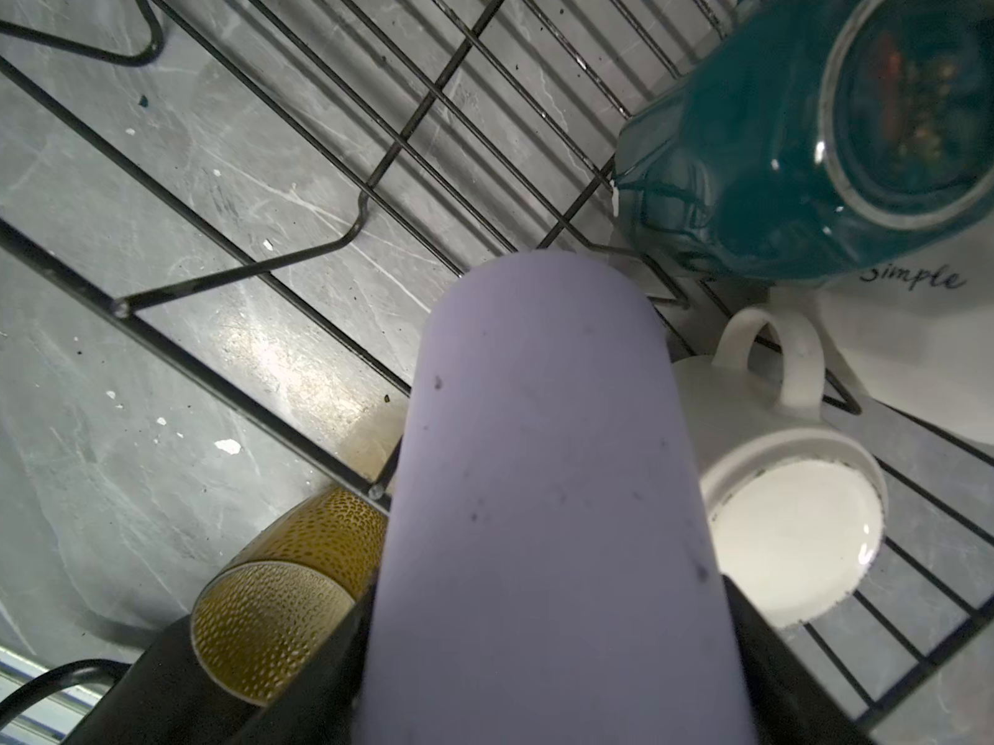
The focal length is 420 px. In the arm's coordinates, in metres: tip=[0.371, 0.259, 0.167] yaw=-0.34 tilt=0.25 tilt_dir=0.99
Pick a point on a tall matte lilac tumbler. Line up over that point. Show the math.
Tall matte lilac tumbler: at (613, 583)
Spot straight below the gripper: (526, 390)
Error right in the image: about 0.009 m
Error up in the image: about 0.025 m (measured parallel to the ground, though from here the point appears below the landing spot)
Image right, in the arm's axes = (cos(yaw), sin(yaw)) = (cos(-0.34), sin(-0.34)) = (0.943, -0.333)
Image up, in the arm's axes = (-sin(yaw), cos(yaw)) = (0.333, 0.943)
Move = error right * image right + error up * image up = 0.009 * (0.943, -0.333) + 0.025 * (0.333, 0.943) = (0.017, 0.021) m
Target = tip + move = (0.371, 0.259) + (0.017, 0.021) = (0.388, 0.280) m
Length of the move = sqrt(0.017^2 + 0.021^2) = 0.027 m
Already lined up (within 0.02 m)? 0.027 >= 0.02, so no
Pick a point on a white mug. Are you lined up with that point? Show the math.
White mug: at (791, 479)
Spot straight below the gripper: (526, 390)
Error right in the image: about 0.088 m
Error up in the image: about 0.001 m
Image right, in the arm's axes = (cos(yaw), sin(yaw)) = (cos(-0.34), sin(-0.34)) = (0.943, -0.333)
Image up, in the arm's axes = (-sin(yaw), cos(yaw)) = (0.333, 0.943)
Move = error right * image right + error up * image up = 0.088 * (0.943, -0.333) + 0.001 * (0.333, 0.943) = (0.083, -0.028) m
Target = tip + move = (0.371, 0.259) + (0.083, -0.028) = (0.454, 0.231) m
Length of the move = sqrt(0.083^2 + (-0.028)^2) = 0.088 m
Lined up (within 0.02 m)? 0.088 >= 0.02, so no
